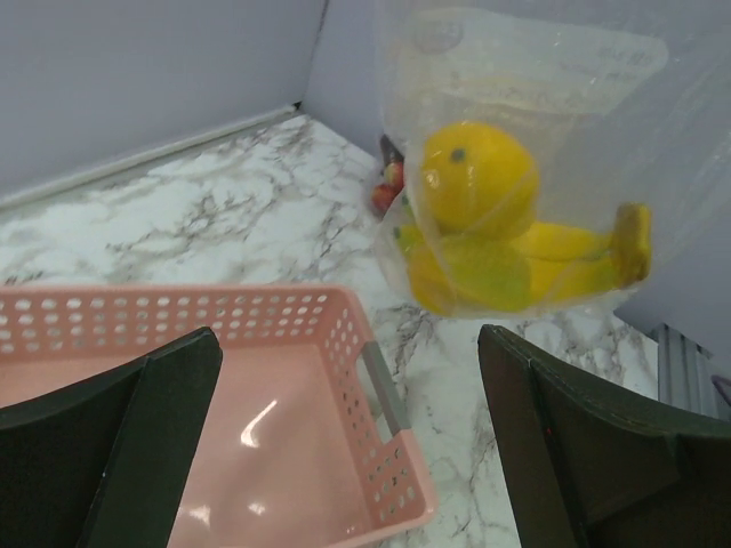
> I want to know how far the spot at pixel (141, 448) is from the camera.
That's 3.8 inches.
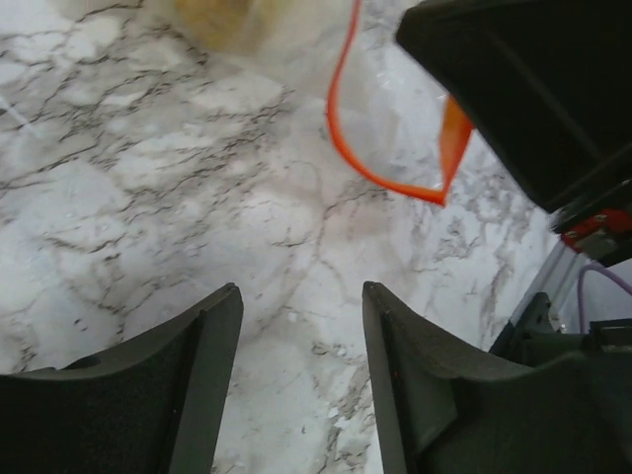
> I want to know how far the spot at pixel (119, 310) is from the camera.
That's 7.0 inches.
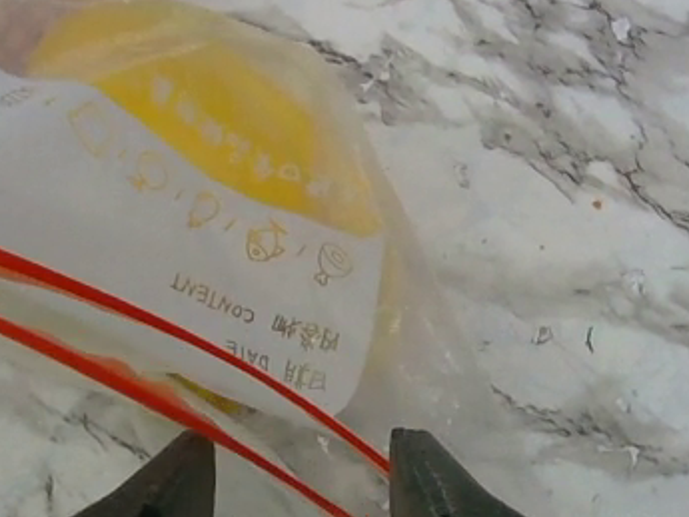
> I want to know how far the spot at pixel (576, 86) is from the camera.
That's 14.3 inches.
